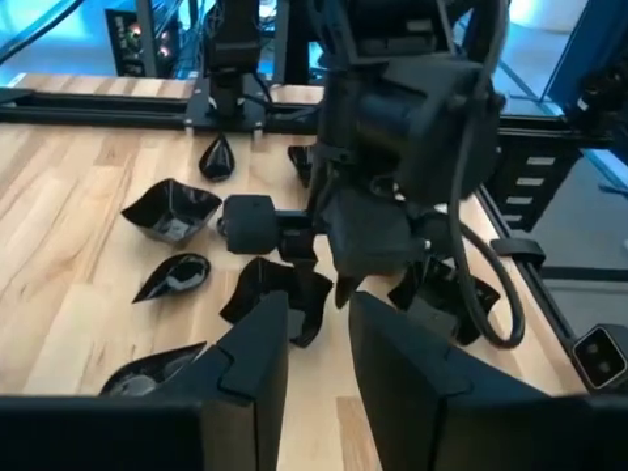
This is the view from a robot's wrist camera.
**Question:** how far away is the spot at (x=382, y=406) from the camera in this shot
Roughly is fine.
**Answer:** 0.08m.

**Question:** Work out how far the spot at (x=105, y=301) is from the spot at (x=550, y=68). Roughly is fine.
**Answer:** 3.76m.

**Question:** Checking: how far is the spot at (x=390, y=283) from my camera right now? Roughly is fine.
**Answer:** 0.47m.

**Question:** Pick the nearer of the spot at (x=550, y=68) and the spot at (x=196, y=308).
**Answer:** The spot at (x=196, y=308).

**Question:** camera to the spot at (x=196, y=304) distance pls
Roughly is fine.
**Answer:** 0.42m.

